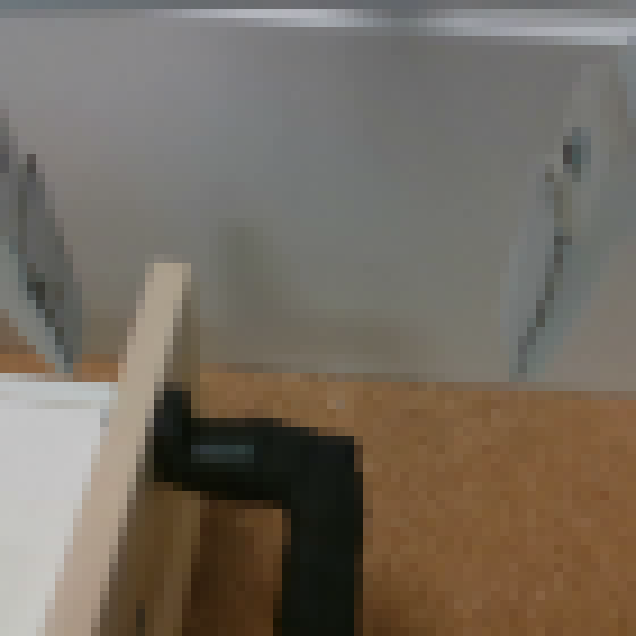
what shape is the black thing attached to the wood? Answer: bent like an elbow
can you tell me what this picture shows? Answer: a blurry close-up of a wooden panel with a bent black piece sticking out of it, over a speckled brown surface with a grey panel behind.
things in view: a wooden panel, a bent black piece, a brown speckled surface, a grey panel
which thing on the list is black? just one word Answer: piece
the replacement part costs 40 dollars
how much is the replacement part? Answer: 40 dollars
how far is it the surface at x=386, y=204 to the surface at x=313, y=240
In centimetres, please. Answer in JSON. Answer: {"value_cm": 4.6}
